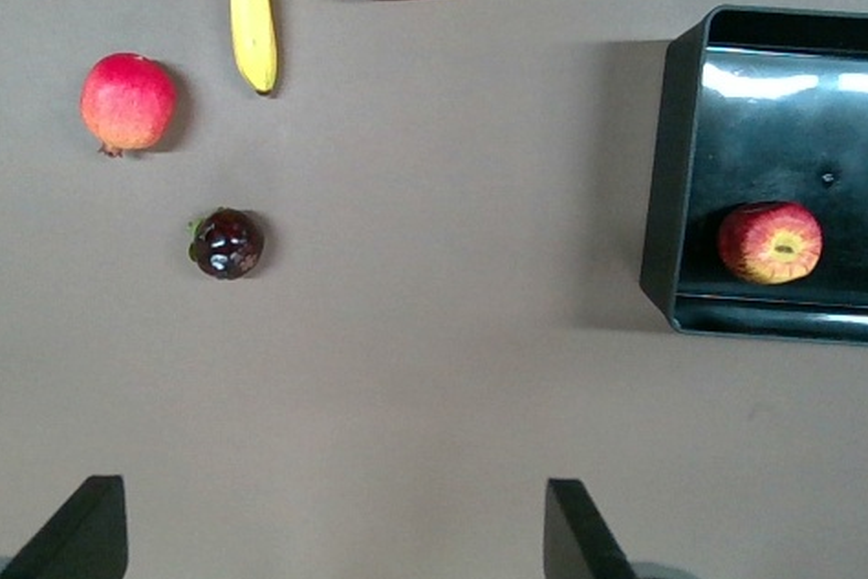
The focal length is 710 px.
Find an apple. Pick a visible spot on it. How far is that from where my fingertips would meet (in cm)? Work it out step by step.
Where the fingertips would meet: pixel (334, 516), depth ≈ 16.4 cm
Apple: pixel (770, 244), depth ≈ 55.4 cm
Forward = object depth - fingertip depth = 55.4 - 16.4 = 39.0 cm
Right of the fingertips ≈ 31.7 cm
Down from the fingertips ≈ -6.5 cm
Total distance = sqrt(forward^2 + right^2 + down^2) = sqrt(39.0^2 + 31.7^2 + (-6.5)^2) = 50.7 cm
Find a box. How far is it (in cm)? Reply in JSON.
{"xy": [667, 167], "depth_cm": 57.3}
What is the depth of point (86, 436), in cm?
68.1
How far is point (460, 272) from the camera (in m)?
0.640
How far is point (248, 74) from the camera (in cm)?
59.0
